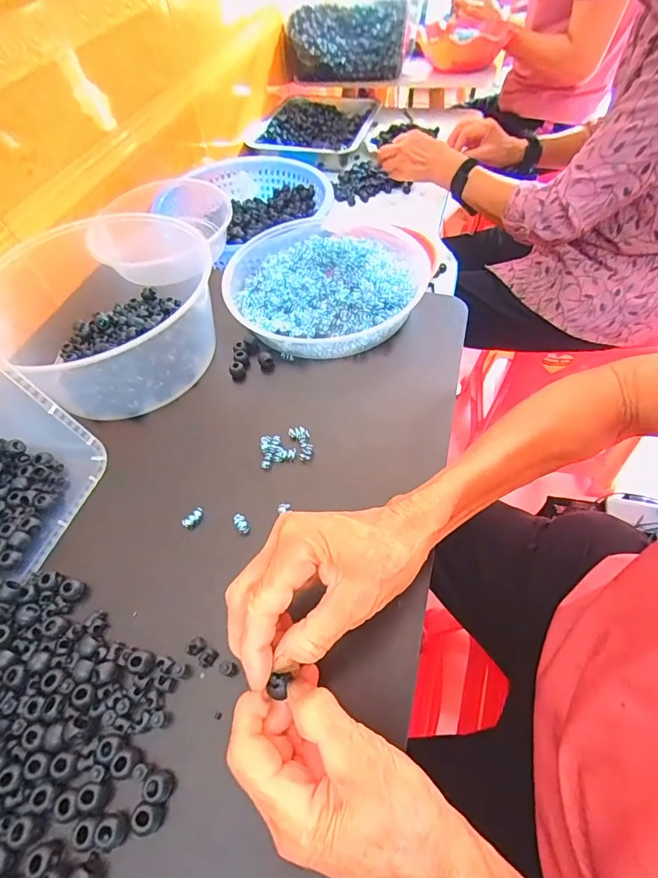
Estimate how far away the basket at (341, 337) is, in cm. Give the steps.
Edges: (222, 281), (429, 281)
Actual size ~ 24.1 cm
Apparent size = 429 - 222 = 207 px
Focal length ~ 420 px
Distance = focal length * actual size / apparent size = 420 * 24.1 / 207 = 48.9 cm
